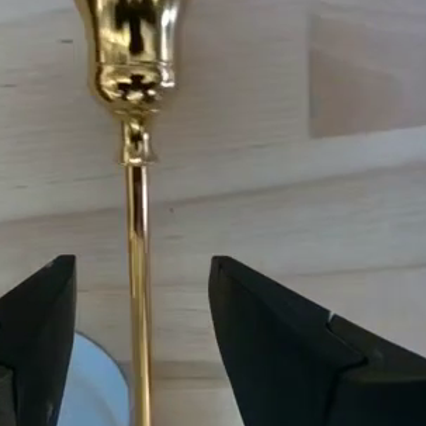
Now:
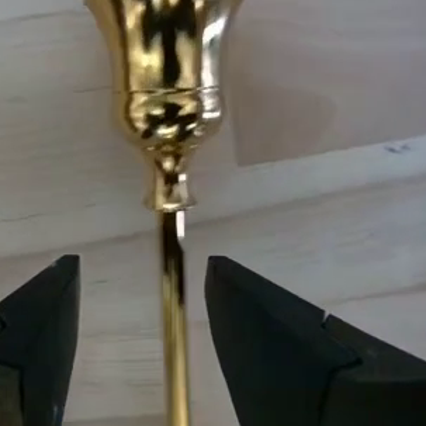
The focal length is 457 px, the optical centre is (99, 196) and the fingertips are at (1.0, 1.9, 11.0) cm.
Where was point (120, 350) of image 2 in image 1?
[191, 300]
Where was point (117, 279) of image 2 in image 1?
[188, 235]
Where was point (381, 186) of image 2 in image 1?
out of view
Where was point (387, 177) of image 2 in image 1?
out of view
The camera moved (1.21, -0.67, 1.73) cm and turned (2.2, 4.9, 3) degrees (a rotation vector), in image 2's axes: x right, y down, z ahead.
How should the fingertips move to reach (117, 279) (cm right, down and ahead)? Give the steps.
Same point in image 1: (188, 235)
Lens distortion: small
With the camera's turn undone = (188, 235) rotated by (-2.2, -4.9, -3) degrees = (151, 248)
Disparity in x = 151 - 117 = 34 px
Pixels from centre = 151 - 99 = 52 px
Depth = (focal length * move right - pixels from centre * move ahead) / disparity = (457 * 1.21 - 52 * 1.73) / 34 = (552.97 - 89.96) / 34 = 463.01 / 34 = 13.6 cm
Right of the camera = (x - centre x) * depth / focal length = (117 - 99) * 13.6 / 457 = 0.5 cm
Down from the camera = (y - centre y) * depth / focal length = (279 - 196) * 13.6 / 457 = 2.5 cm
Offset = (right, down, depth) - fingertips = (0.5, 2.5, 13.6) - (1.0, 1.9, 11.0) = (-0.5, 0.6, 2.6) cm
If I closed now, would that point be between the fingertips? no
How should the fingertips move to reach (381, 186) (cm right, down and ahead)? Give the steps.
Same point in image 1: out of view, so can't triangulate
Depth by eye ≈ 12.0 cm
Right of the camera = (x - centre x) * depth / focal length = (381 - 99) * 12.0 / 457 = 7.4 cm
Down from the camera = (y - centre y) * depth / focal length = (186 - 196) * 12.0 / 457 = -0.3 cm
Offset = (right, down, depth) - fingertips = (7.4, -0.3, 12.0) - (1.0, 1.9, 11.0) = (6.4, -2.2, 1.0) cm
If I closed now, would that point be between the fingertips? no
